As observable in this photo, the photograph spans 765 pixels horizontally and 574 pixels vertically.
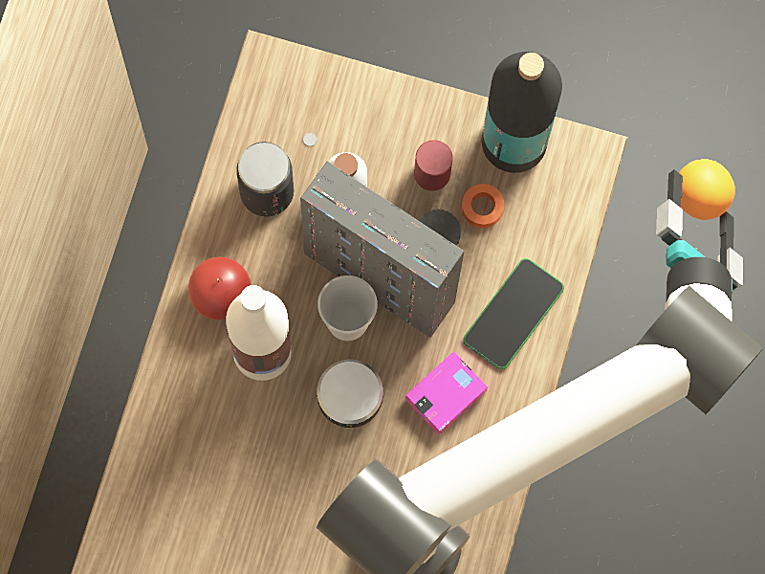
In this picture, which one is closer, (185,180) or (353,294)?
(353,294)

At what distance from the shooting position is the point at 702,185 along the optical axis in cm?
284.9

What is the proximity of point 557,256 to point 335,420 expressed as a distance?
37.0 centimetres

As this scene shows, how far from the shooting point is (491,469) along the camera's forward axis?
2568 mm

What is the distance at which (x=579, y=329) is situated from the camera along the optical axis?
12.882 ft

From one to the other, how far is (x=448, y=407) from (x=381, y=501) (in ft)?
1.831

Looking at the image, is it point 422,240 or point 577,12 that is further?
point 577,12

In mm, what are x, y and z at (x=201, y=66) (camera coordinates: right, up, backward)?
(-305, 371, -4027)

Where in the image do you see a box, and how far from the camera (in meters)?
[381, 248], 2.880 meters

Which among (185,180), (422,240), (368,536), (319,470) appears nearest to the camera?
(368,536)

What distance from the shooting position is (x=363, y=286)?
3059 millimetres

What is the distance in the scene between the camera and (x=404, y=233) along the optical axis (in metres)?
2.884

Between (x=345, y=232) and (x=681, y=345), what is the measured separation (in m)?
0.483

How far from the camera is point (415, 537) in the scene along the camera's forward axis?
252.3cm

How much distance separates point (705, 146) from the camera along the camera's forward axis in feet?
13.139

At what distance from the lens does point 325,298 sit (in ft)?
10.070

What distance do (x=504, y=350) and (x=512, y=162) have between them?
248mm

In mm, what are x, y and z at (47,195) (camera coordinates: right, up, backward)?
(-461, 126, -3294)
